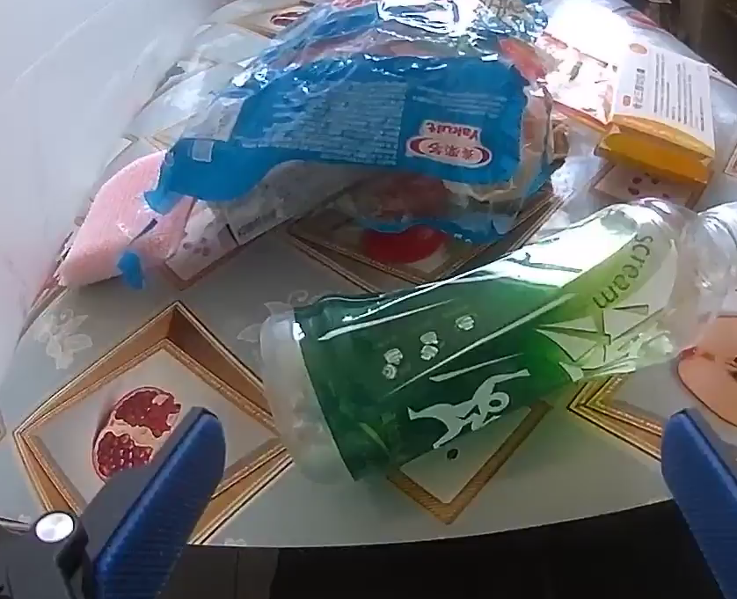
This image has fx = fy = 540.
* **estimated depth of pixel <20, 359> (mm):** 303
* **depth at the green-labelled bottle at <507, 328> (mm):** 179
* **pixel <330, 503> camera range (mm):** 212
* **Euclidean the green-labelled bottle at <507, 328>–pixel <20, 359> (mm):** 305
